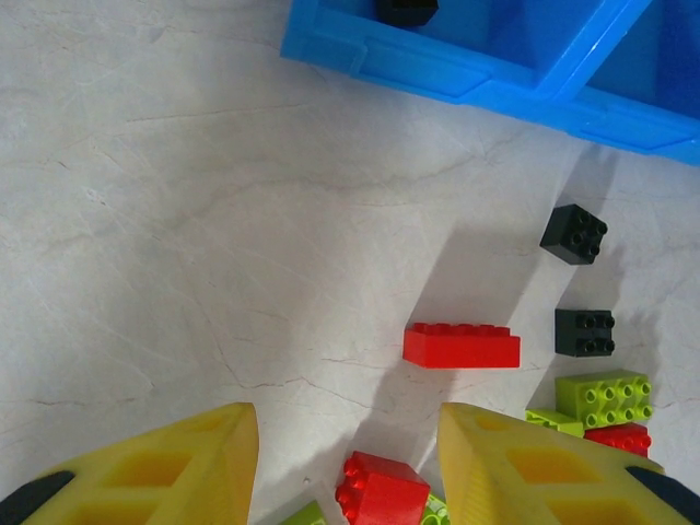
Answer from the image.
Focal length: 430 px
**Question:** Tell me if the lime-green brick located at (608, 398) is wider than 1cm. Answer yes or no.
**Answer:** yes

**Question:** How far away does the lime-green brick located at (608, 398) sit from the point where this was shot? Give it in cm. Roughly is fine. Just the number.
**Answer:** 29

**Question:** What is the maximum extent of the lime-green brick located at (608, 398)? Give it in cm. Roughly is fine. Just the number.
**Answer:** 6

